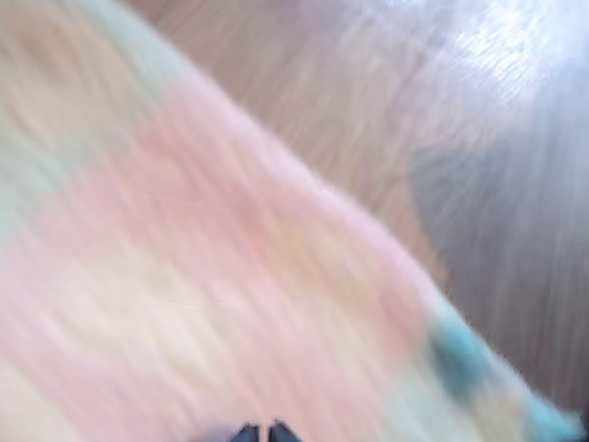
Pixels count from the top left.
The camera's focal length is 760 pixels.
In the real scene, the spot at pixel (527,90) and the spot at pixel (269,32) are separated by 0.131 m, point to point.
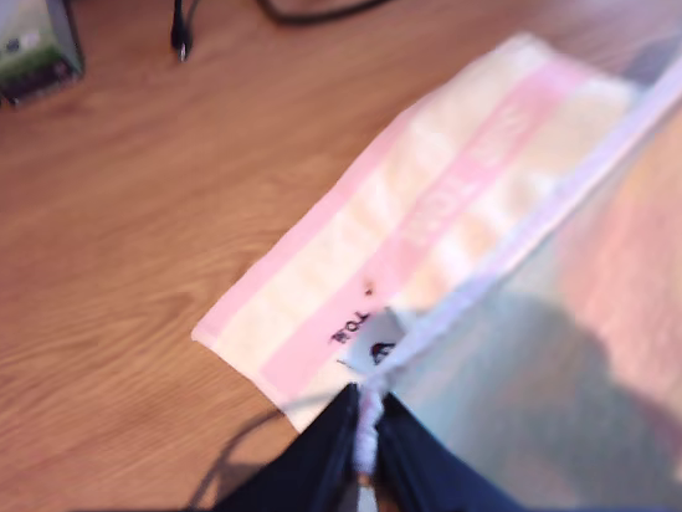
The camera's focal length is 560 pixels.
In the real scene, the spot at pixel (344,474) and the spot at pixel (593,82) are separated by 0.262 m, point to point.
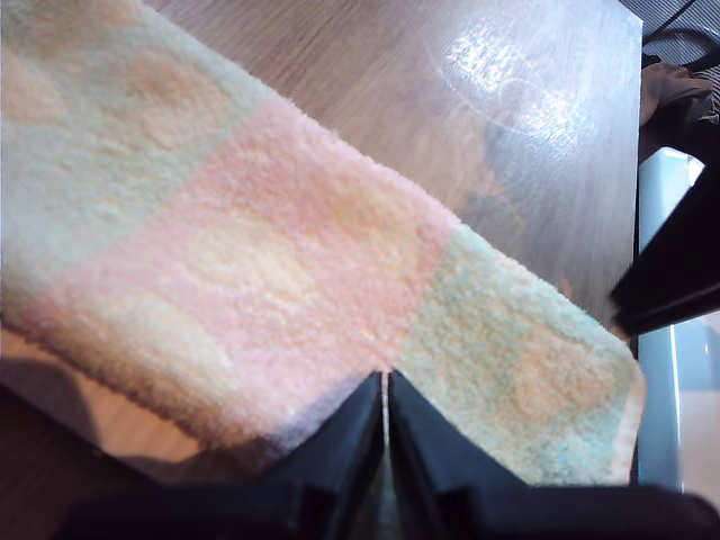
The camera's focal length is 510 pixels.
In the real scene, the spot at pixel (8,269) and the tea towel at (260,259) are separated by 0.056 m, point to point.
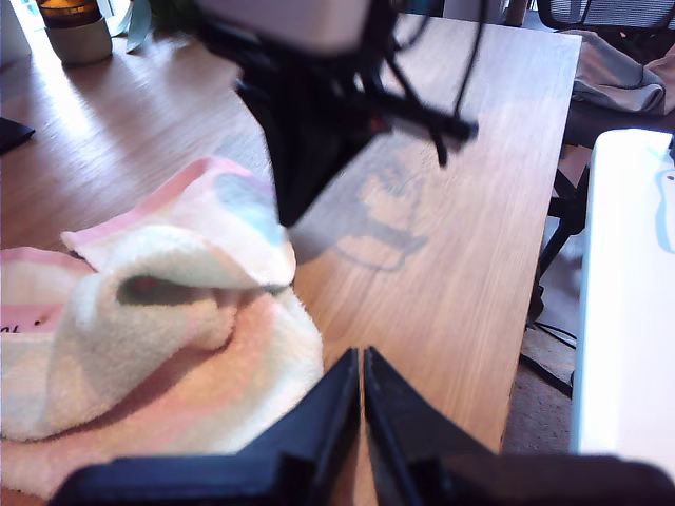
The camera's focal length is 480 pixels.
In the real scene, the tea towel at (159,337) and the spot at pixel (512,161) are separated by 0.314 m, point to point.
